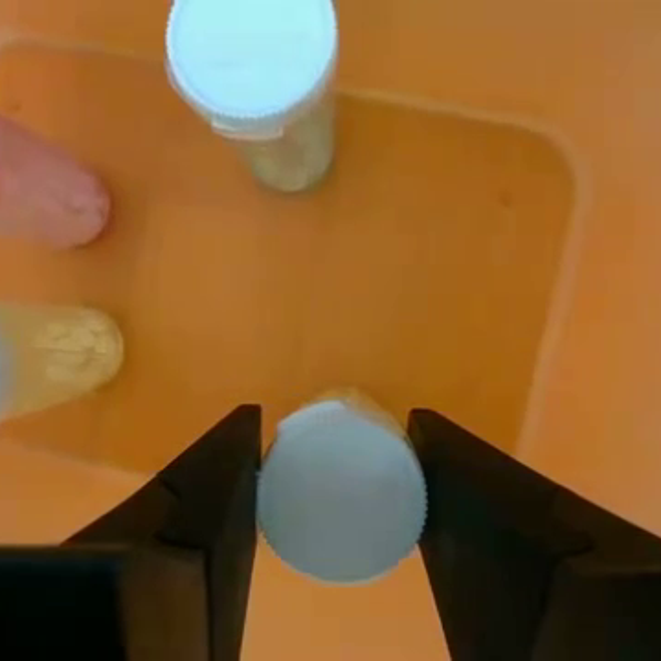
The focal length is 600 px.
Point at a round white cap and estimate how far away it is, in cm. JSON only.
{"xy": [340, 489], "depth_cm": 9.1}
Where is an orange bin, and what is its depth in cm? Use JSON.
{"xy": [524, 274], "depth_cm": 14.7}
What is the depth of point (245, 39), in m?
0.09
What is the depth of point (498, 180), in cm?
14.7
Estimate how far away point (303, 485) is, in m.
0.09
